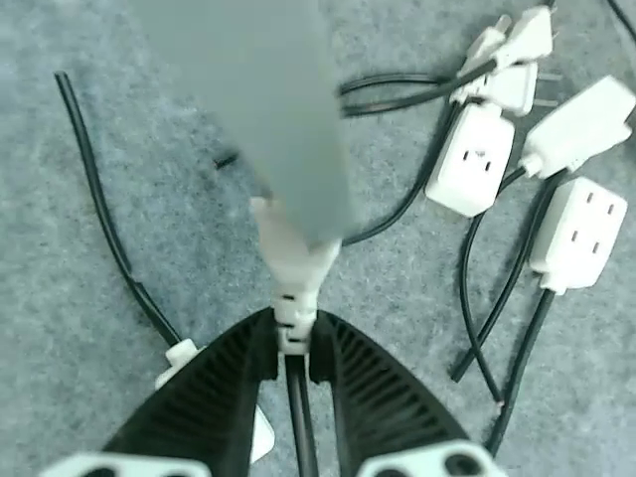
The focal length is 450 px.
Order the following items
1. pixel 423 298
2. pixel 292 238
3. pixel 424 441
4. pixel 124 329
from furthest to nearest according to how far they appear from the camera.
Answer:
pixel 423 298, pixel 124 329, pixel 292 238, pixel 424 441

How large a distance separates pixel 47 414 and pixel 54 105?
13.6 cm

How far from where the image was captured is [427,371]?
209mm

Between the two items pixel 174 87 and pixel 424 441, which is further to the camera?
pixel 174 87

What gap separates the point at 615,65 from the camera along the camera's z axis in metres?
0.26

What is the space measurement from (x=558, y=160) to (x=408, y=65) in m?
0.09

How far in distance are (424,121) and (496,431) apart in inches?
6.07

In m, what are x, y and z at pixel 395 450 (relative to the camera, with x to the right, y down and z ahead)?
(0.012, 0.038, 0.081)

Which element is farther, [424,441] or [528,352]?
[528,352]

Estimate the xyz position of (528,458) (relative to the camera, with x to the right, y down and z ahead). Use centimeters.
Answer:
(9.2, 10.2, 20.8)

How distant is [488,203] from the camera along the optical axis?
0.21 meters

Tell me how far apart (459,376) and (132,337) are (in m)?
0.15

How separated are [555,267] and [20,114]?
0.26m

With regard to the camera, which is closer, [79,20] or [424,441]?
[424,441]

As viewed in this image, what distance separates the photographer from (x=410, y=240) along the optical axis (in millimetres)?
220

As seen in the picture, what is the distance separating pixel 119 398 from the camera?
188mm

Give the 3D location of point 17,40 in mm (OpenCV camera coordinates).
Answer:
(-147, -94, 210)

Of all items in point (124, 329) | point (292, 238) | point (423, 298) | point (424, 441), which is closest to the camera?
point (424, 441)

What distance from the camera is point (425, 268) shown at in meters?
0.22

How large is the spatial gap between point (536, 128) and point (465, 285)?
85 mm

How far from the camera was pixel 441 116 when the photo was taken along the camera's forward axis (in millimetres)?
237

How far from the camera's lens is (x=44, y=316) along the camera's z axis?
0.19m

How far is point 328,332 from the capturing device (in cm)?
11.7
